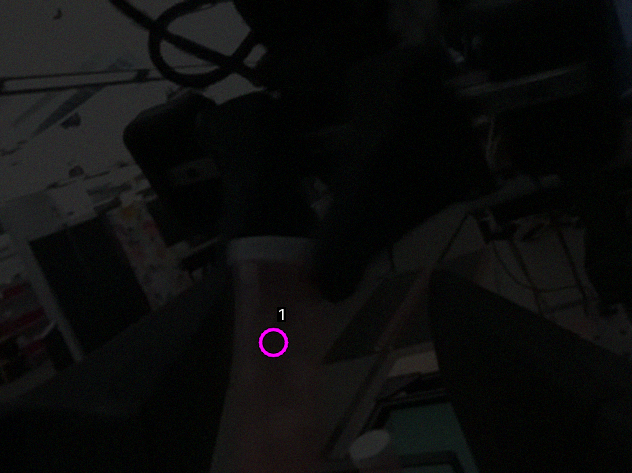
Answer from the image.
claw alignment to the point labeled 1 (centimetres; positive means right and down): [-1, +2]
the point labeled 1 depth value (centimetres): 13
